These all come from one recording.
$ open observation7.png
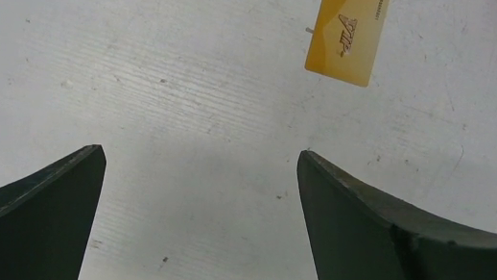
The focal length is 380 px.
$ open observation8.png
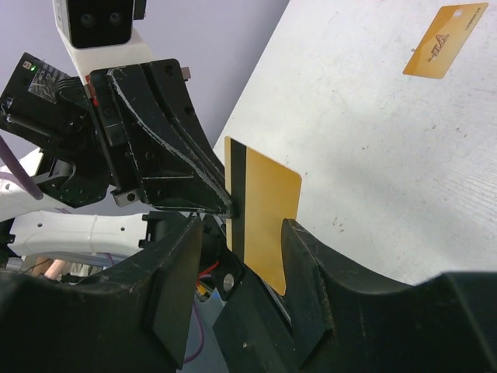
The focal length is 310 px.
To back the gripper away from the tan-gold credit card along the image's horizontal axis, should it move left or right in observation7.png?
left
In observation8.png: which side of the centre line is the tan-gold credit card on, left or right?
right
